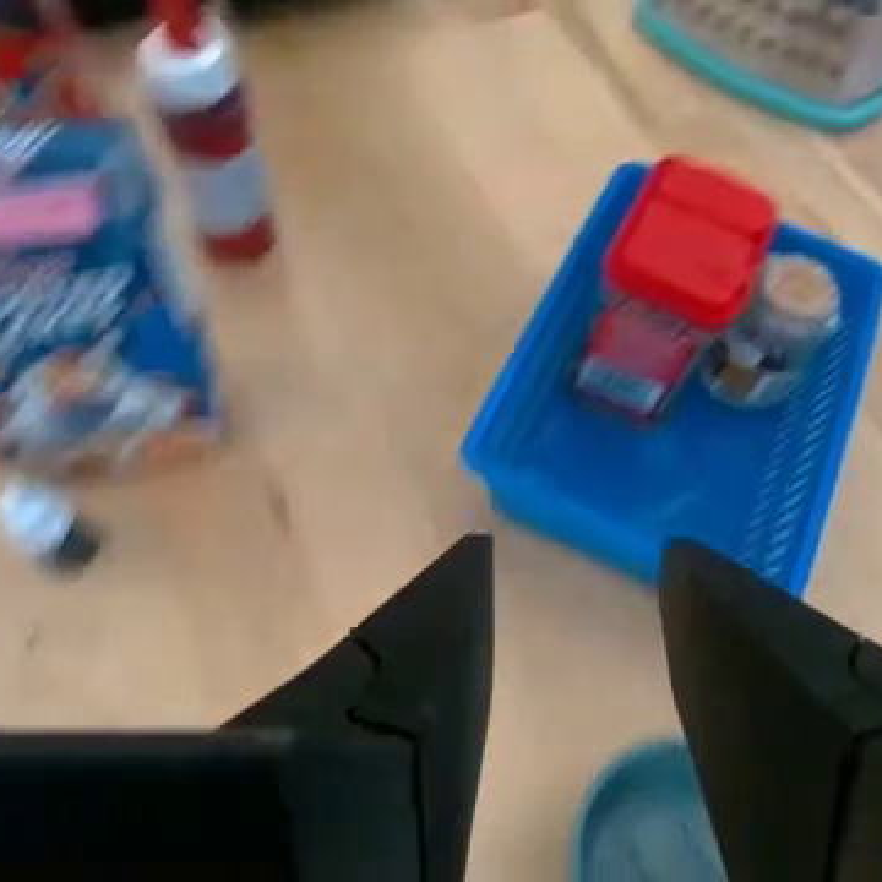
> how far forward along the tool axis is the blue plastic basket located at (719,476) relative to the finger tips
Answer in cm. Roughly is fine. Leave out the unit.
20
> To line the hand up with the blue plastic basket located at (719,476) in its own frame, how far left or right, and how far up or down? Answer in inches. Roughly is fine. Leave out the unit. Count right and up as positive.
(3, -3)
